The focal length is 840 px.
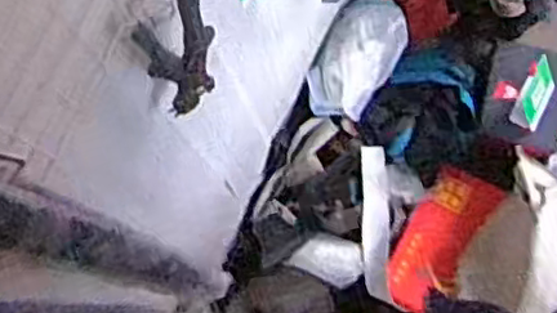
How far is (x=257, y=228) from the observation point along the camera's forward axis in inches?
70.20

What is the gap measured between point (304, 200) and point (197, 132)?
607mm

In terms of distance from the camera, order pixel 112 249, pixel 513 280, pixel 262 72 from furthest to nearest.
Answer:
pixel 513 280, pixel 262 72, pixel 112 249

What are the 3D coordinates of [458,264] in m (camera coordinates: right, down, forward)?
(0.375, 0.225, 1.744)

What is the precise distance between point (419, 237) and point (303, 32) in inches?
19.60

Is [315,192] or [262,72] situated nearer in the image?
[262,72]

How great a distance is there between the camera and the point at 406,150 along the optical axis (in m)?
1.810

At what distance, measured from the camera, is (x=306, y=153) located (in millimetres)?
1830

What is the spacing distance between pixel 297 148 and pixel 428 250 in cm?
35.6

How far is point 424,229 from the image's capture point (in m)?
1.775

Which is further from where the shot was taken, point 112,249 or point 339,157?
point 339,157

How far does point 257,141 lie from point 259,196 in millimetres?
221

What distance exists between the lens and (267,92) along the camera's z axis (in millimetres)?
1560

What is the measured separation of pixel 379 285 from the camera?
1.762m

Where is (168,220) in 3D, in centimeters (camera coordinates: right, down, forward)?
(-16.4, 9.6, 127.0)

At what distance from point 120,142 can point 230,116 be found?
40.0 centimetres

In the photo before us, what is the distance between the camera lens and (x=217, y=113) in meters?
1.305

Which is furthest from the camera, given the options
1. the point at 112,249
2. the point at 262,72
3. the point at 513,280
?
the point at 513,280

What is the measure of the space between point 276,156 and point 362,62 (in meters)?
0.286

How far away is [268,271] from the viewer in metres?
1.731

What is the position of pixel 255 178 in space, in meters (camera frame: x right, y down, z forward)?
(-0.045, 0.044, 1.718)

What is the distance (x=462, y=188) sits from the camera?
5.829 ft

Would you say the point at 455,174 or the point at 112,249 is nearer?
the point at 112,249
